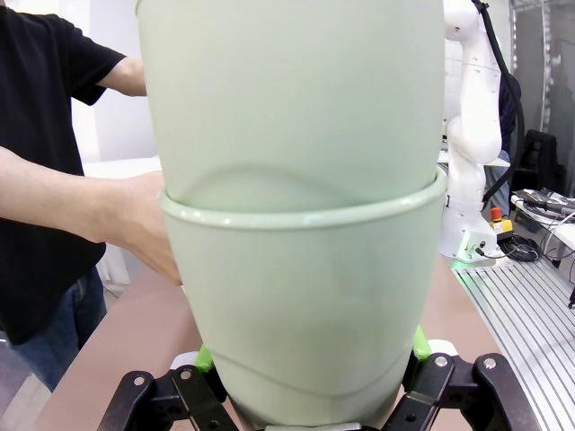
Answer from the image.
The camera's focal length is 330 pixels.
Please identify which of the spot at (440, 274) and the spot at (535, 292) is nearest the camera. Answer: That would be the spot at (440, 274).
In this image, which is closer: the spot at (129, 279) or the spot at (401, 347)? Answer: the spot at (401, 347)
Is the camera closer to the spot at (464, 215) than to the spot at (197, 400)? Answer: No.
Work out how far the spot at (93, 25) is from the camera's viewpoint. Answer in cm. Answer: Roughly 139.3 centimetres.
